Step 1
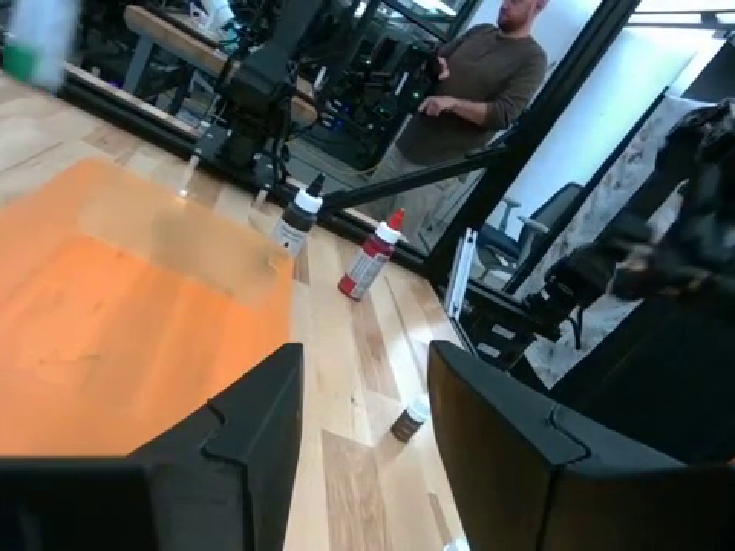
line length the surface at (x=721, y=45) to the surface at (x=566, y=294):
361.4 centimeters
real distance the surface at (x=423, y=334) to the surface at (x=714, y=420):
213.3 centimeters
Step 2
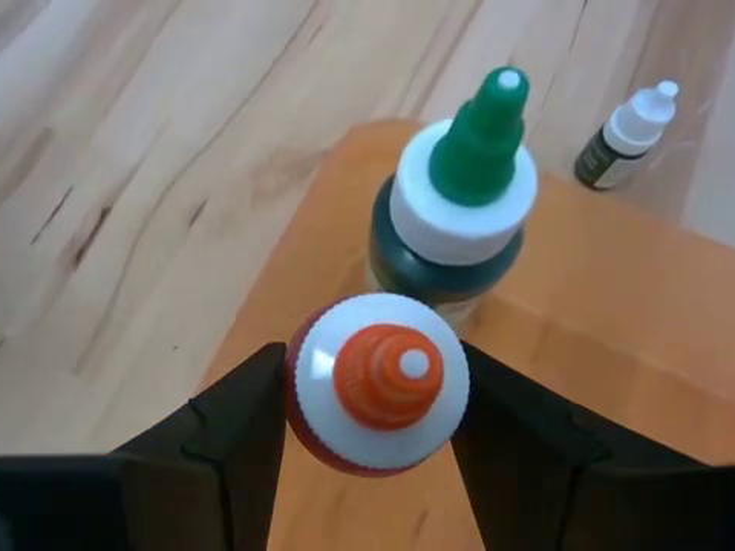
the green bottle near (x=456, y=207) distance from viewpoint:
9.2 centimeters
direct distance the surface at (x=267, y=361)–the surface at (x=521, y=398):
4.5 centimeters
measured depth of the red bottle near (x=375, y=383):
7.6 centimeters
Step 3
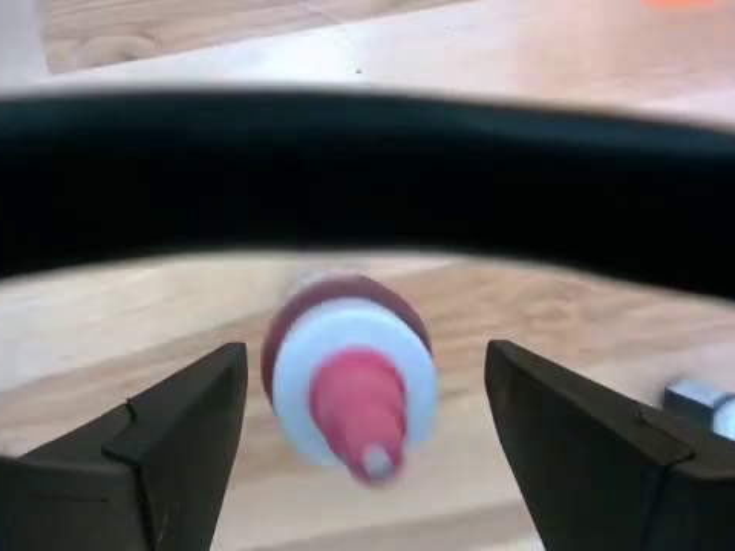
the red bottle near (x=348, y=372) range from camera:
8.8 centimeters
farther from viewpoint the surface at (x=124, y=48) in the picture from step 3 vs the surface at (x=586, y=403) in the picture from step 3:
the surface at (x=124, y=48) in the picture from step 3
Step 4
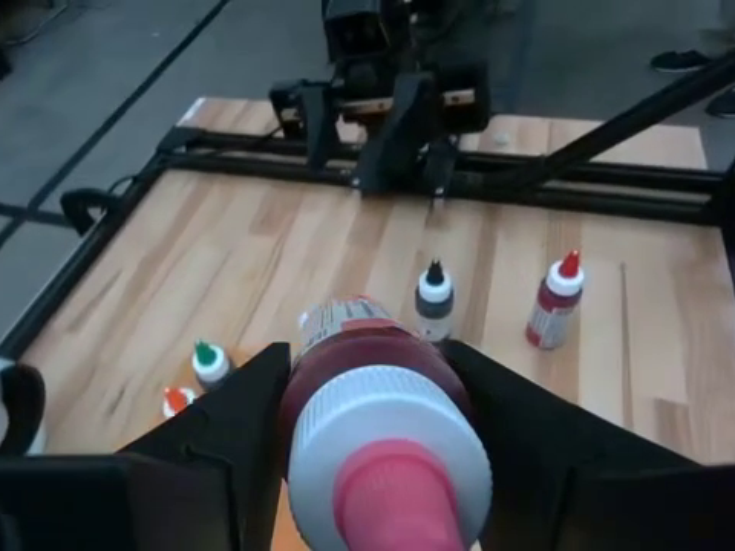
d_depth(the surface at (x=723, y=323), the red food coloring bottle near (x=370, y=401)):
45.1 centimeters
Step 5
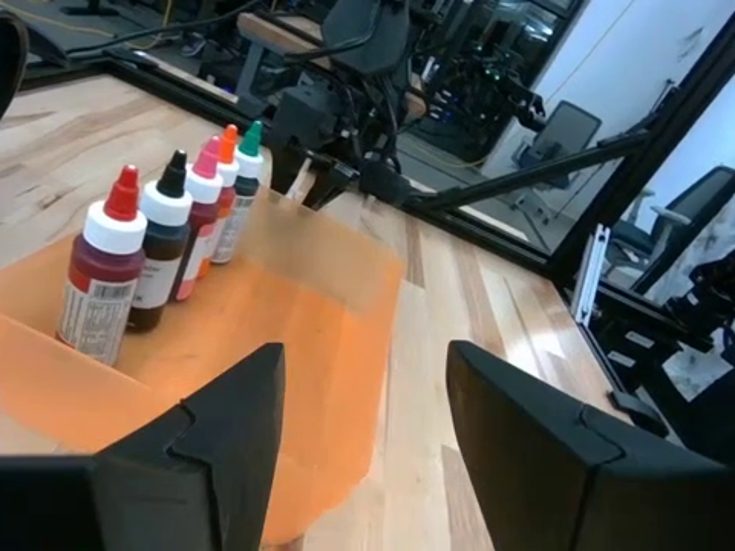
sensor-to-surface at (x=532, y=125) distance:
185.5 centimeters
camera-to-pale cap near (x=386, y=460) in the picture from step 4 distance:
6.3 centimeters
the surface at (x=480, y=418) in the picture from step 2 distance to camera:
8.4 centimeters
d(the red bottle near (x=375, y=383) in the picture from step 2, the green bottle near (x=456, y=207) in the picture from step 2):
3.6 centimeters
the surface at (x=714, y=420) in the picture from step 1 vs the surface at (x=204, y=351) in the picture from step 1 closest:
the surface at (x=204, y=351) in the picture from step 1
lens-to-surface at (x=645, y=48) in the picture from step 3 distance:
18.7 centimeters
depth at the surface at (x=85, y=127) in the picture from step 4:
250.6 centimeters
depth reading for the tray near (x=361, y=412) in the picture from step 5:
27.1 centimeters
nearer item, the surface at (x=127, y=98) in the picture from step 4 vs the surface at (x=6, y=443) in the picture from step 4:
the surface at (x=6, y=443) in the picture from step 4
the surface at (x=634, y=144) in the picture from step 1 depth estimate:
289.9 centimeters
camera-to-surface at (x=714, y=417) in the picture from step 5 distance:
230.5 centimeters
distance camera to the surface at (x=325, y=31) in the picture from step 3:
17.8 centimeters
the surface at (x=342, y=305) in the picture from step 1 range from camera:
59.0 centimeters
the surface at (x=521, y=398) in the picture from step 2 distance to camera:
7.8 centimeters
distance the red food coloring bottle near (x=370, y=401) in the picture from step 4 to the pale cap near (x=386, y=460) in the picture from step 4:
0.8 centimeters
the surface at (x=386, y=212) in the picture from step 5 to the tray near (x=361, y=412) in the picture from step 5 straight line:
47.7 centimeters
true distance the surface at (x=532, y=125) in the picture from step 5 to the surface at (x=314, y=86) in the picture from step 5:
159.7 centimeters
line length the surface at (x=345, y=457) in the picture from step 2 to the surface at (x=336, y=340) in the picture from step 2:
1.9 centimeters
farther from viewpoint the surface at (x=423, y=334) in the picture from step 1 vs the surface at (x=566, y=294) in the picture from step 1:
the surface at (x=566, y=294) in the picture from step 1
